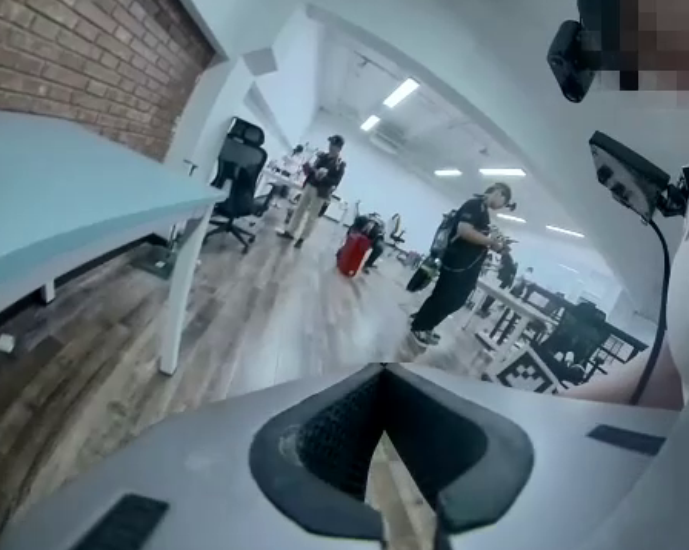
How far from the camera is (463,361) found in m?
2.08

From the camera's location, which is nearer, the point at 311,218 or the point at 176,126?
the point at 176,126

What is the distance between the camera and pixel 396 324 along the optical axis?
2.30 metres

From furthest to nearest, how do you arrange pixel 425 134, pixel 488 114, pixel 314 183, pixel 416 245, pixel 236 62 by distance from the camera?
pixel 416 245 > pixel 425 134 > pixel 314 183 > pixel 488 114 > pixel 236 62

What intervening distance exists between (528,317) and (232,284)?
2368mm

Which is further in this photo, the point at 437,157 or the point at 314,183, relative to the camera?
the point at 437,157

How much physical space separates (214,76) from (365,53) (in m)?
2.71

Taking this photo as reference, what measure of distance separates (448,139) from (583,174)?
2576 mm

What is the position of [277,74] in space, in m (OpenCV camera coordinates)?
(-0.814, -2.176, 2.021)

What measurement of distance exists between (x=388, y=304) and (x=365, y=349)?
44.66 inches

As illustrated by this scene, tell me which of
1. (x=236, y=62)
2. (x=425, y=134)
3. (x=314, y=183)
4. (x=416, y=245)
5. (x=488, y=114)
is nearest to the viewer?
(x=236, y=62)

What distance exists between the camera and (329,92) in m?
3.96

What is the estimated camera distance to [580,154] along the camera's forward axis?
1738mm

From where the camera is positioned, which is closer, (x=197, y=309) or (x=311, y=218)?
(x=197, y=309)

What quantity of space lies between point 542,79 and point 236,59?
2854 millimetres

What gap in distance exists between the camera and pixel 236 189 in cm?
195.7

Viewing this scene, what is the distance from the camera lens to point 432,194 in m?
4.34

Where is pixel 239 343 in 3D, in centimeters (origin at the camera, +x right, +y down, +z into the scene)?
(-56.7, 37.1, 121.2)

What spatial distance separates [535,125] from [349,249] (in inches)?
103.61

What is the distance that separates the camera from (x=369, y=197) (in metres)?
4.53

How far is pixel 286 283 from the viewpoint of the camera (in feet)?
6.93

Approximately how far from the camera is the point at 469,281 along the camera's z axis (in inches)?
72.64

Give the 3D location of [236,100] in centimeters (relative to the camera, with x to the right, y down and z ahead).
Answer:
(-90.5, -134.5, 149.5)
